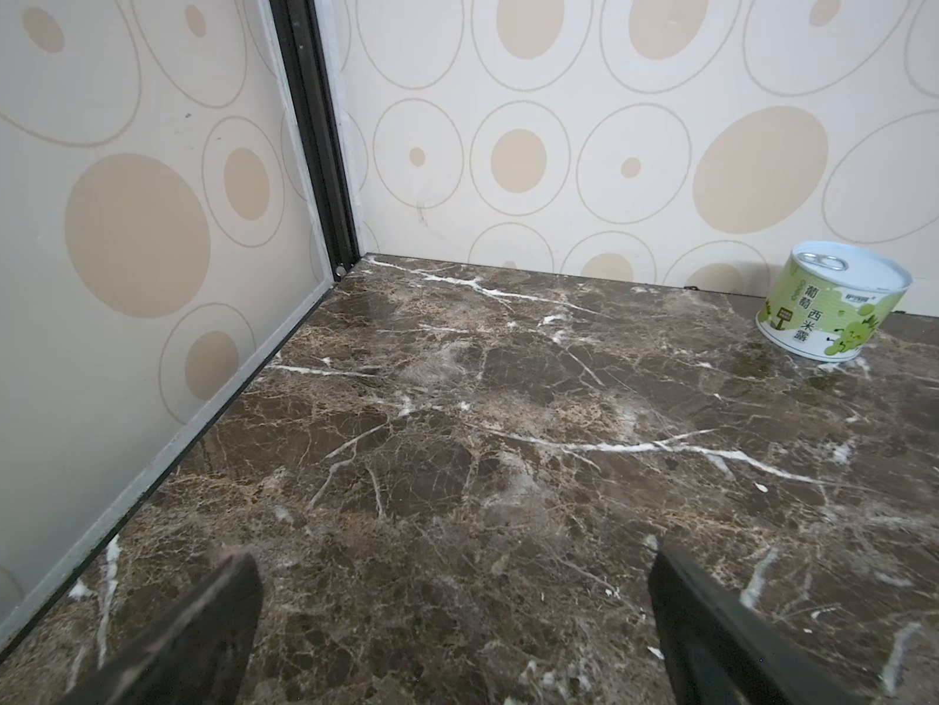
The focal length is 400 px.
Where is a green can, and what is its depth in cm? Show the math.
Pixel: (831, 306)
Edges: (803, 356), (861, 248)
Size in the image = √((861 − 803)² + (356 − 248)²) = 123 px
Physical size ≈ 9.5 cm
Depth = focal length × physical size / size in the image = 400 × 9.5 / 123 = 30.9 cm
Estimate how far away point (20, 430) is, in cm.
22.6
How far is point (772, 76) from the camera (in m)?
0.33
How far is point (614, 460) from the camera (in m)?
0.25
